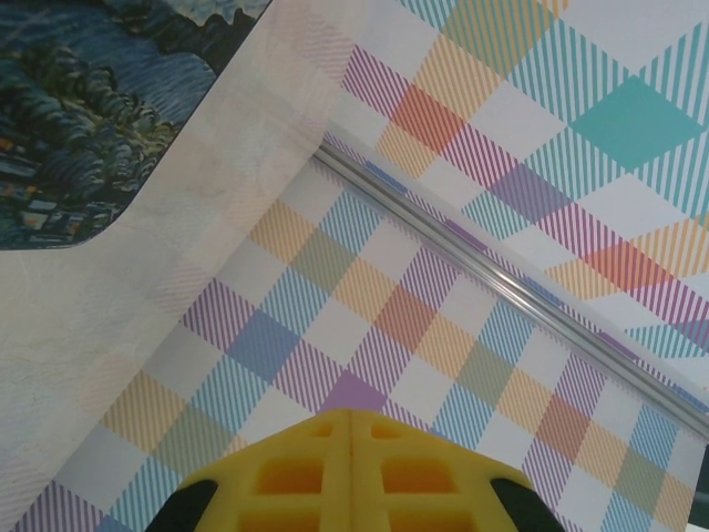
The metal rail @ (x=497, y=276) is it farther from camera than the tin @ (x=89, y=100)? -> Yes.
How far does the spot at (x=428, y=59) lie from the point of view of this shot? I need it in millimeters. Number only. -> 510
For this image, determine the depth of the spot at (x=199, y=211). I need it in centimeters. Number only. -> 39.4
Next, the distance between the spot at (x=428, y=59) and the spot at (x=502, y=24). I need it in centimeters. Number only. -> 10.2
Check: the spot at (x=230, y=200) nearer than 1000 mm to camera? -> Yes.
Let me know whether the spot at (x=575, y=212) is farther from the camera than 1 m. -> No.
